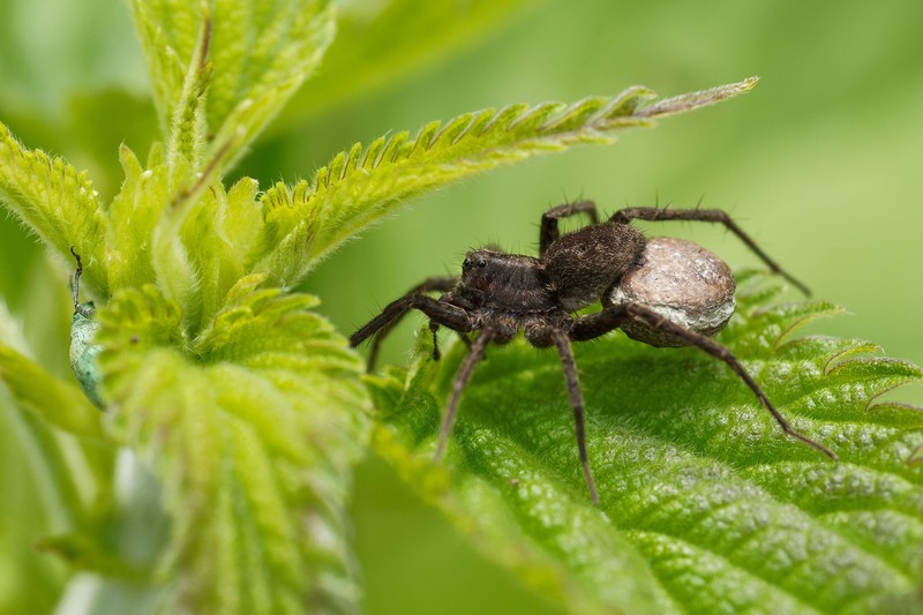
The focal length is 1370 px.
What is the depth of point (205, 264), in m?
0.041
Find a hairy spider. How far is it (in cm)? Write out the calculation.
Pixel: (568, 291)
Opposite edges: (350, 339), (803, 287)
Size in the image = sqrt((803 - 350)**2 + (339 - 287)**2) = 456 px
Physical size ~ 1.7 cm
Depth = focal length * physical size / size in the image = 1370 * 1.7 / 456 = 5.1 cm
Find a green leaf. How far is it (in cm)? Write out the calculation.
Pixel: (437, 167)
Opposite edges: (257, 244), (752, 77)
Size in the image = sqrt((752 - 257)**2 + (244 - 77)**2) = 522 px
Physical size ~ 1.5 cm
Depth = focal length * physical size / size in the image = 1370 * 1.5 / 522 = 3.9 cm
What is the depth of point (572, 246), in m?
0.051
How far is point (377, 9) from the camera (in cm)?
5.5
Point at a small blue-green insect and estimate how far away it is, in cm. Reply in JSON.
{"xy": [84, 343], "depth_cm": 4.0}
